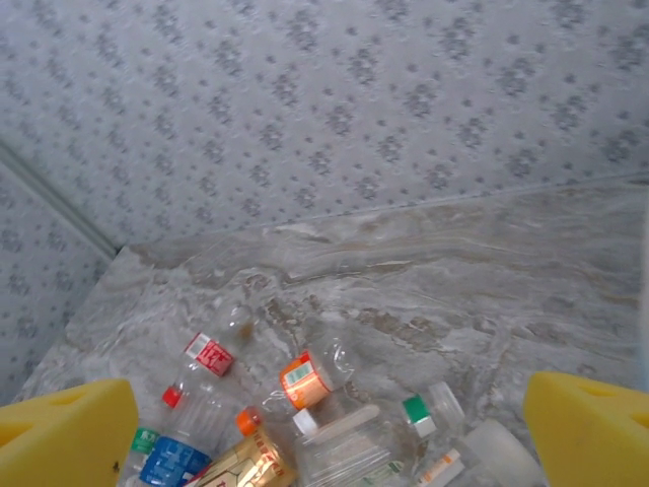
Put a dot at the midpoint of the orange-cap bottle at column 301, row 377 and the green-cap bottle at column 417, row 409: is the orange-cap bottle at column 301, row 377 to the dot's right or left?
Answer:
left
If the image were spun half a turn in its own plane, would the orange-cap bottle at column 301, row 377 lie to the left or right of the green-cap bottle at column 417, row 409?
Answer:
right
